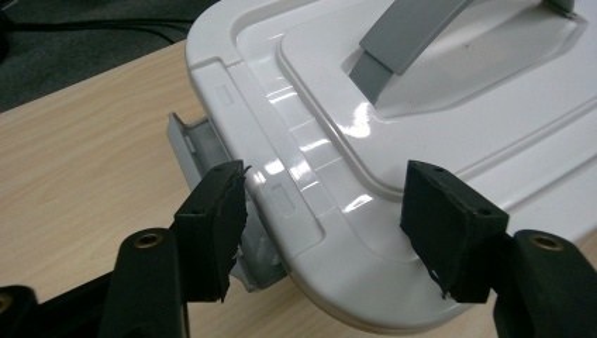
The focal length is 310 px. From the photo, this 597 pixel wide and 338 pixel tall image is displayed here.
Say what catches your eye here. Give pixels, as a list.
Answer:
- grey latch (193, 141)

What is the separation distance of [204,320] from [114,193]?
5.02 inches

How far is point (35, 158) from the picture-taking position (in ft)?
0.868

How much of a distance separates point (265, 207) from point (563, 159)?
0.118 m

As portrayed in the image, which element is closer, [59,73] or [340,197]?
[340,197]

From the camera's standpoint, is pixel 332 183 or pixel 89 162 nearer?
pixel 332 183

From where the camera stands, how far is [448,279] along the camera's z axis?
7.8cm

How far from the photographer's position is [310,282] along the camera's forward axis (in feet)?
0.295

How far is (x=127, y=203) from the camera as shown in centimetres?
24.5

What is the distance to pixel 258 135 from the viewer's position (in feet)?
0.401

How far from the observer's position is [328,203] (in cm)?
10.3

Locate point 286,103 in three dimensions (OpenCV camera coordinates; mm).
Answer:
(-6, -33, 152)

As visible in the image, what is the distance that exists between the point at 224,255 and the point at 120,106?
27.5 cm

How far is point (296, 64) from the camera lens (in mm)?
164

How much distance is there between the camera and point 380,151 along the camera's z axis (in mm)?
123

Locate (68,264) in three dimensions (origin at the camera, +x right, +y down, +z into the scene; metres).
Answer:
(-0.169, 0.070, 0.223)

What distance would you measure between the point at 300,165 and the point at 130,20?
1.549 meters

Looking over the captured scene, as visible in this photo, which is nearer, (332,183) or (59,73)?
(332,183)
